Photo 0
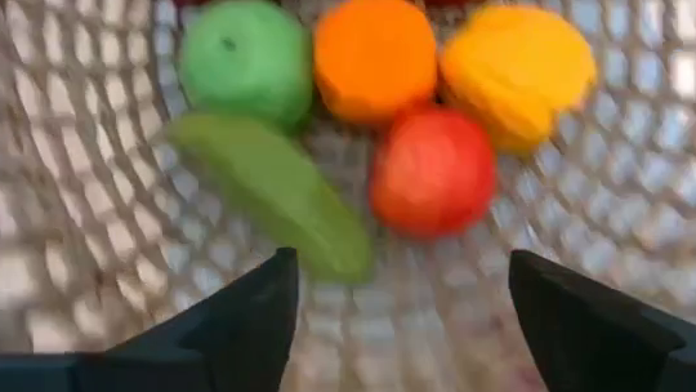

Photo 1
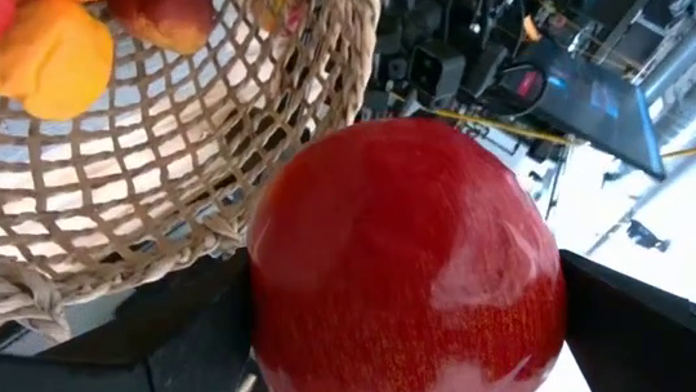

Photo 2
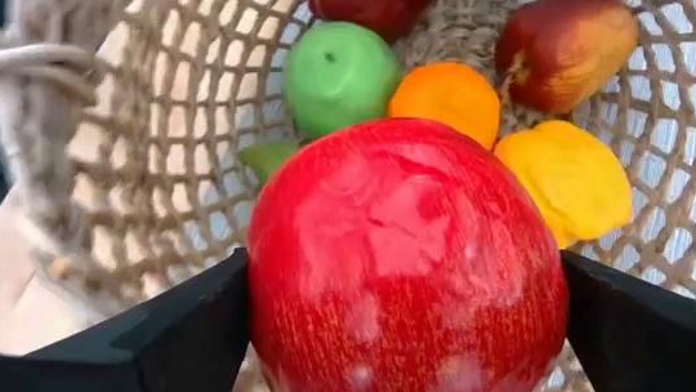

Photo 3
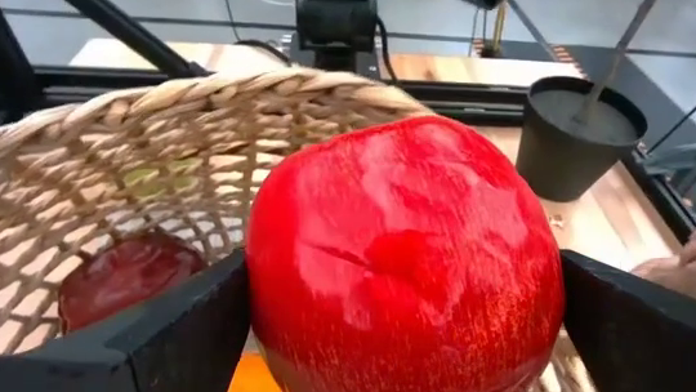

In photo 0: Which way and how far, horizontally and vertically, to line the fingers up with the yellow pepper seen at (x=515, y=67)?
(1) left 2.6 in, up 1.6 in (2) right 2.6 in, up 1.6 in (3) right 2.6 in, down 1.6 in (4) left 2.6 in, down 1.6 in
(2) right 2.6 in, up 1.6 in
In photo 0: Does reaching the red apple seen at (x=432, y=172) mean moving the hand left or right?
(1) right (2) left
(1) right
